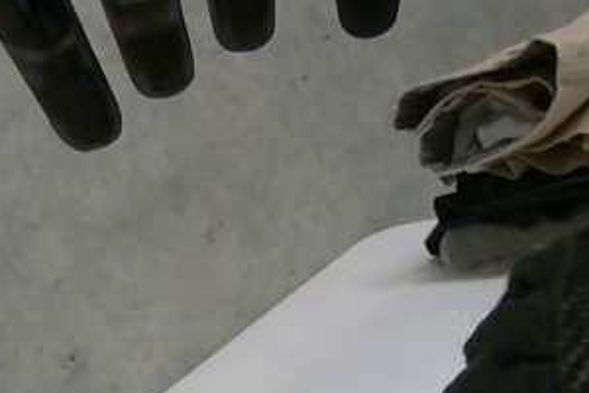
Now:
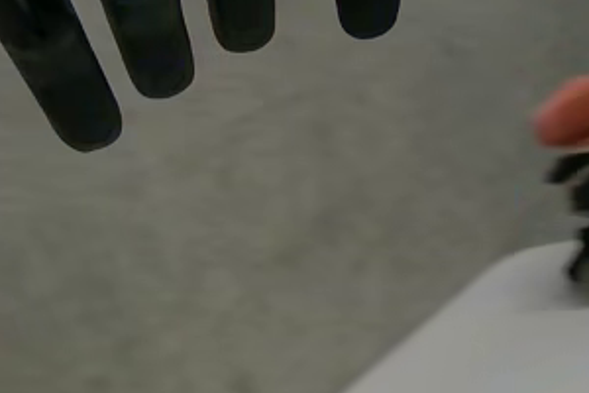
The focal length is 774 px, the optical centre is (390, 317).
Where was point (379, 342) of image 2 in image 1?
[234, 317]
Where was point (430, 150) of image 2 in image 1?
[293, 118]
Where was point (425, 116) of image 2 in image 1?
[287, 83]
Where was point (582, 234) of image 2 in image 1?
[440, 203]
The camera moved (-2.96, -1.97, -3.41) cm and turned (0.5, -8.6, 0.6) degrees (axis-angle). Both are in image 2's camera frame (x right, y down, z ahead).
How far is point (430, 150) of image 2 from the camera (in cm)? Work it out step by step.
Match in image 1: (293, 118)
Lens distortion: small
Corrected for the turn = (293, 118) rotated by (-0.5, 8.6, -0.6) degrees = (408, 127)
Shift in y = 127 − 150 = -23 px
Pixels from centre = 127 − 317 = -190 px
Depth = (focal length × move down − pixels from centre × move ahead) ÷ shift = (774 × (-1.97) − (-190) × (-3.41)) ÷ (-23) = (-1524.78 − 647.9) ÷ (-23) = -2172.68 ÷ (-23) = 94.5 cm
